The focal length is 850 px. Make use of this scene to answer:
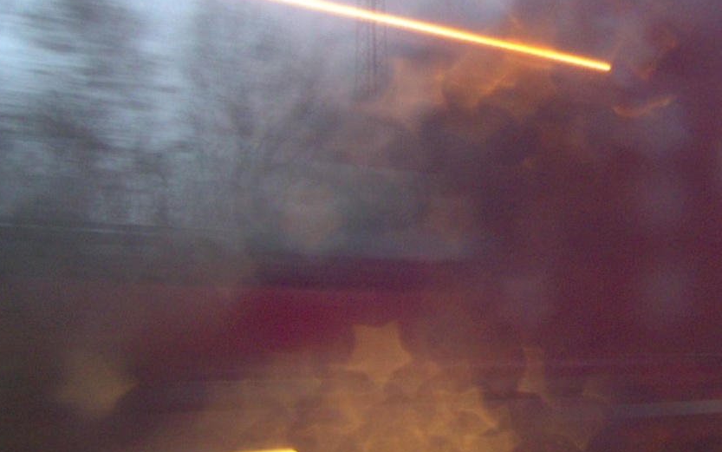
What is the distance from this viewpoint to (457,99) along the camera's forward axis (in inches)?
202

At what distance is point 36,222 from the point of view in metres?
10.8

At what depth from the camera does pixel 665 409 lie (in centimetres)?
358

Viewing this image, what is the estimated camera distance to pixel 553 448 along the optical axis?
3429 millimetres

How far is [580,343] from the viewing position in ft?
11.7

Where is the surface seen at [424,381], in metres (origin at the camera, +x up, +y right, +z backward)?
(-0.71, 0.30, -3.99)

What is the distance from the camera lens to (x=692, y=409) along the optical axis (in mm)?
3735

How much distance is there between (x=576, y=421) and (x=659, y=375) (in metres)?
0.42

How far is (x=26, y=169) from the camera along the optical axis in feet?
36.5

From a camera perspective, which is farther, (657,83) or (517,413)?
(657,83)

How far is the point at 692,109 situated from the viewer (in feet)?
12.4

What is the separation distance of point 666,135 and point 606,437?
1233 mm

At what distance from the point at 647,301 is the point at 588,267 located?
357 millimetres

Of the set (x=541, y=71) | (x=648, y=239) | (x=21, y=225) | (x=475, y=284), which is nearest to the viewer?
(x=648, y=239)

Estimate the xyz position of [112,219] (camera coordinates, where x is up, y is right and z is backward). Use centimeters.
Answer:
(6, -325, -1160)

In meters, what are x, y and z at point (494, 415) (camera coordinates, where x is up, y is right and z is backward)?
(-0.77, 0.56, -3.51)

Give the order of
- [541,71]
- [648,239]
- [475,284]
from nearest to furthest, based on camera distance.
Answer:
[648,239] < [475,284] < [541,71]

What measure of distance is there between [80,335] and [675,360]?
987 centimetres

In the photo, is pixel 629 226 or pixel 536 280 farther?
pixel 629 226

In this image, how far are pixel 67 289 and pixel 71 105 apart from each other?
232cm

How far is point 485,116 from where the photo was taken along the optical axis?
415 centimetres

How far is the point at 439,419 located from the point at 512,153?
213cm

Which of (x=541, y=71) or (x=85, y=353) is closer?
(x=541, y=71)
